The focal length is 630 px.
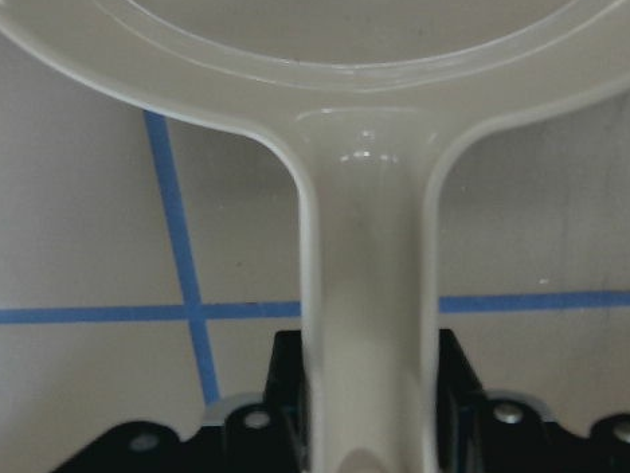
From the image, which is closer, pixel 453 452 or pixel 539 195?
pixel 453 452

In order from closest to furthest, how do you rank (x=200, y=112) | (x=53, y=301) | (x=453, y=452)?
(x=453, y=452), (x=200, y=112), (x=53, y=301)

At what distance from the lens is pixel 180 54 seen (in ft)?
0.573

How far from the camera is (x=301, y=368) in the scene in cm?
13.8

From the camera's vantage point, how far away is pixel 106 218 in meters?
0.312

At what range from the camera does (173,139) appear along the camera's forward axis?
11.39 inches

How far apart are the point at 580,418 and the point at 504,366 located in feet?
0.185

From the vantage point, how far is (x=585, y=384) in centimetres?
33.6

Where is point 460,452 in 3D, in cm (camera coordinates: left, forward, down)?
(-2.7, 11.9, 4.0)

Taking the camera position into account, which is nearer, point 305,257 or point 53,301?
point 305,257

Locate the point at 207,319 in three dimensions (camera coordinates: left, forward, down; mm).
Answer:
(57, 335, 43)

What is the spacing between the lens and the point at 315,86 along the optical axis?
6.58 inches

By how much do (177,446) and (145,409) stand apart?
285 mm

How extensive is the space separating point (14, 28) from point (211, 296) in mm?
205

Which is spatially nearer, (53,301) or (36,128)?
(36,128)

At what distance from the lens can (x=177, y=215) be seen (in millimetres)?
308

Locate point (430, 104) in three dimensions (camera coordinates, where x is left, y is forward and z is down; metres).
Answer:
(-0.028, 0.150, -0.032)

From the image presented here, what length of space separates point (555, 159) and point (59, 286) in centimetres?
25.5

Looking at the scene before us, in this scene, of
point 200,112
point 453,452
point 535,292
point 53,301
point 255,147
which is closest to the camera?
point 453,452

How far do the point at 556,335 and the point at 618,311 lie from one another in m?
0.032

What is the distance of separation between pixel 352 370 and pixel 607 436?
0.059 meters

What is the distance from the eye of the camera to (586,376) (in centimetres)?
33.3

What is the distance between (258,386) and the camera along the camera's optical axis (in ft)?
1.159
